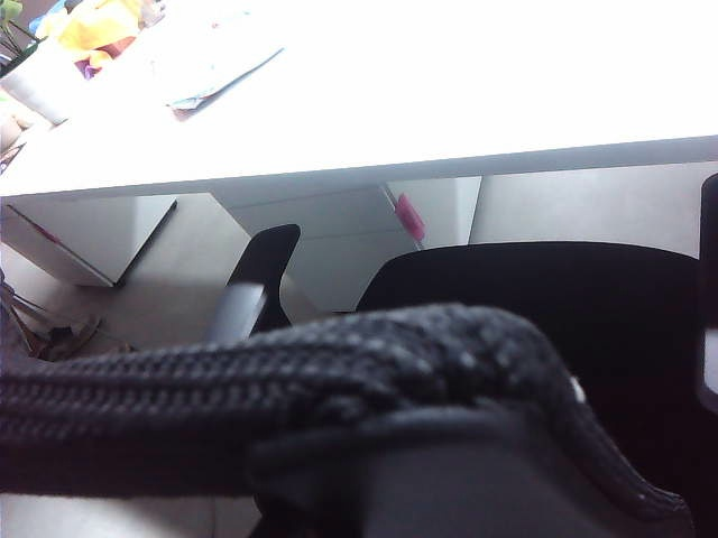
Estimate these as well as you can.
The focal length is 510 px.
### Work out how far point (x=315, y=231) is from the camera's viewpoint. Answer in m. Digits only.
1.20

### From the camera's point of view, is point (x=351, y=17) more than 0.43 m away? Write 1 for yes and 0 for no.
1

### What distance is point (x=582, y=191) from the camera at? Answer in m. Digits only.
1.38

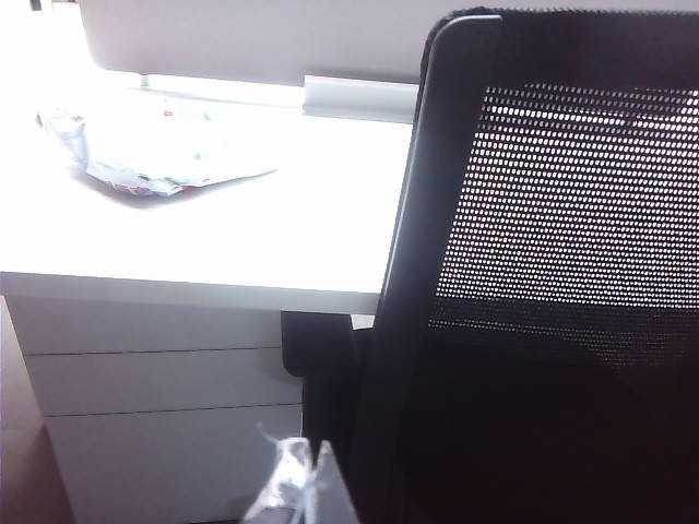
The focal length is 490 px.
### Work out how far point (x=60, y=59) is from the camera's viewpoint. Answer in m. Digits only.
1.19

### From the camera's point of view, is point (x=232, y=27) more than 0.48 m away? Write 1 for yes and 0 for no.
1

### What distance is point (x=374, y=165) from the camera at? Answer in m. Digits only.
0.75

